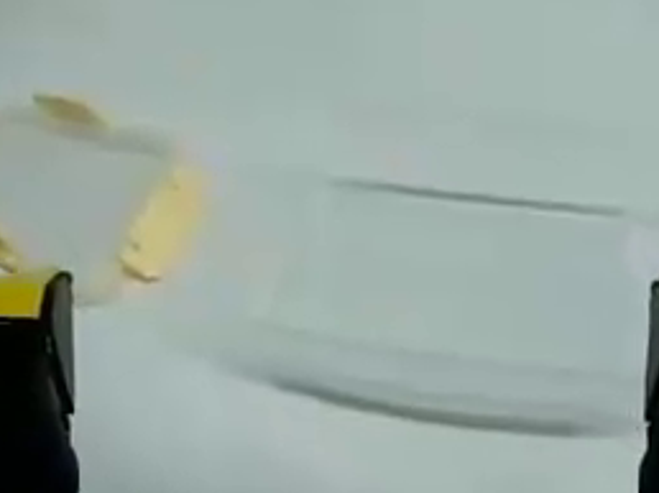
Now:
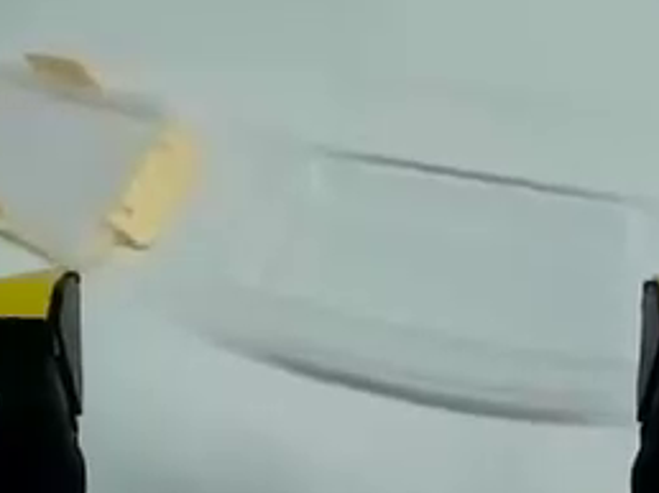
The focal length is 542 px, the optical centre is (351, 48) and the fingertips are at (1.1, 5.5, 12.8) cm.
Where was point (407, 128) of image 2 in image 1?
[410, 155]
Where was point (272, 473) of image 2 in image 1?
out of view
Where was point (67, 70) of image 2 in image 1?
[74, 109]
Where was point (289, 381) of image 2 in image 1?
[302, 406]
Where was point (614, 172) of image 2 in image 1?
[613, 187]
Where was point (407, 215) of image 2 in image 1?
[413, 240]
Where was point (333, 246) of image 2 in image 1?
[340, 273]
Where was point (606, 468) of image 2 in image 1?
[613, 478]
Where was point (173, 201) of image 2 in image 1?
[182, 235]
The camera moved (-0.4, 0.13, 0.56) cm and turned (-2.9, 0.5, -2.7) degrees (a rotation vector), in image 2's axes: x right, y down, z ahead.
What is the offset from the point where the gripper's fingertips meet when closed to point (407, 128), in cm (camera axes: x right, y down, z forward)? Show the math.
Same point in image 1: (410, 155)
Lens distortion: small
Without the rotation = (410, 155) rotated by (2.9, -0.5, 2.7) degrees = (400, 129)
Disparity in x = 400 - 407 = -7 px, too small to triangulate
Depth by eye ≈ 27.7 cm
Right of the camera = (x - centre x) × depth / focal length = (407 - 351) × 27.7 / 542 = 2.9 cm
Down from the camera = (y - centre y) × depth / focal length = (128 - 48) × 27.7 / 542 = 4.1 cm
From the fingertips = (right, down, depth) - fingertips = (2.9, 4.1, 27.7) - (1.1, 5.5, 12.8) = (1.8, -1.4, 14.9) cm
Between the fingers? no
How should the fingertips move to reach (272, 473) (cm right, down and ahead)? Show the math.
Same point in image 1: out of view, so can't triangulate
Depth by eye ≈ 15.0 cm
Right of the camera ≈ -2.9 cm
Down from the camera ≈ 15.4 cm
From the fingertips = (right, down, depth) - fingertips = (-2.9, 15.4, 15.0) - (1.1, 5.5, 12.8) = (-4.0, 9.9, 2.2) cm
Between the fingers? no
